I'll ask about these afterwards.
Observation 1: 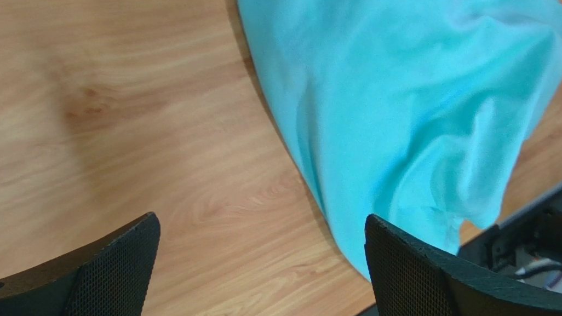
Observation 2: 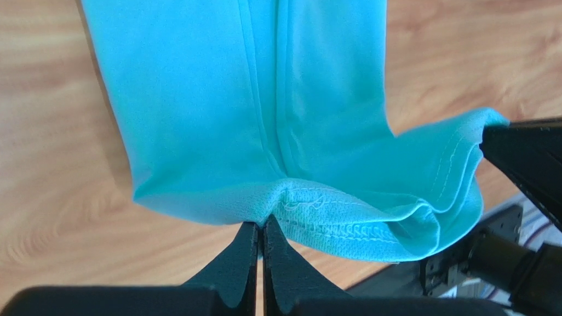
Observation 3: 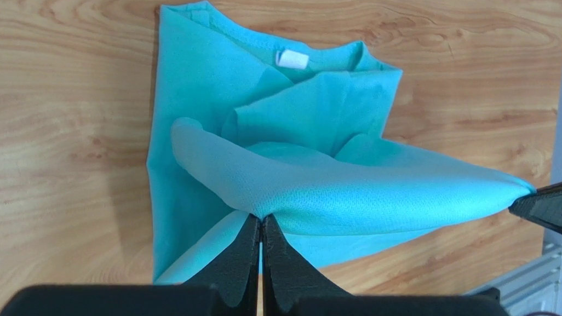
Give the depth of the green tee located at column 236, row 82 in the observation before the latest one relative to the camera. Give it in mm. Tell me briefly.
Around 258 millimeters.
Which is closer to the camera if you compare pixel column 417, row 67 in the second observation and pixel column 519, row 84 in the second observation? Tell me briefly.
The nearer one is pixel column 417, row 67 in the second observation.
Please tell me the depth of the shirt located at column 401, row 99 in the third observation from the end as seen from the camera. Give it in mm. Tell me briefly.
Its depth is about 315 millimeters.
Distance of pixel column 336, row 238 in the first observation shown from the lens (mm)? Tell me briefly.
The depth is 321 millimeters.
